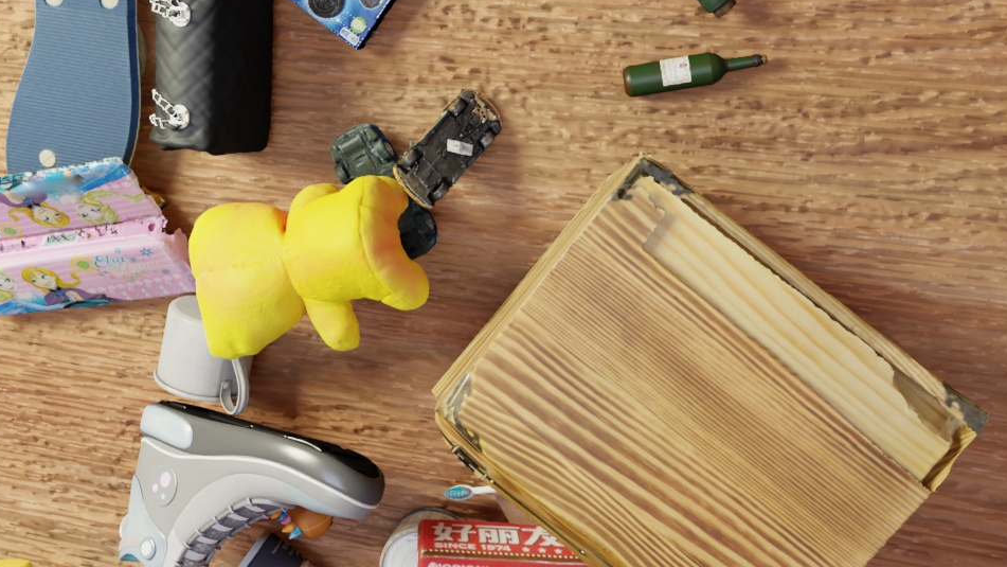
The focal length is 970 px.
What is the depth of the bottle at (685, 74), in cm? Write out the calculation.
Opposite edges: (623, 82), (767, 59)
Physical size ≈ 11.2 cm
Size in pixels = √((767 − 623)² + (82 − 59)²) = 146 px
Distance = focal length × physical size ÷ size in pixels = 970 × 11.2 ÷ 146 = 74.4 cm
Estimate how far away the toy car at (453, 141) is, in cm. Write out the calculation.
Opposite edges: (489, 102), (407, 193)
Physical size ≈ 9.9 cm
Size in pixels = √((489 − 407)² + (193 − 102)²) = 122 px
Distance = focal length × physical size ÷ size in pixels = 970 × 9.9 ÷ 122 = 78.7 cm
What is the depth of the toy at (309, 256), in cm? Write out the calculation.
Opposite edges: (201, 318), (423, 269)
Physical size ≈ 17.7 cm
Size in pixels = √((423 − 201)² + (318 − 269)²) = 227 px
Distance = focal length × physical size ÷ size in pixels = 970 × 17.7 ÷ 227 = 75.6 cm
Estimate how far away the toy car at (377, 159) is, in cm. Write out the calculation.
Opposite edges: (345, 131), (422, 256)
Physical size ≈ 12.2 cm
Size in pixels = √((422 − 345)² + (256 − 131)²) = 147 px
Distance = focal length × physical size ÷ size in pixels = 970 × 12.2 ÷ 147 = 80.5 cm
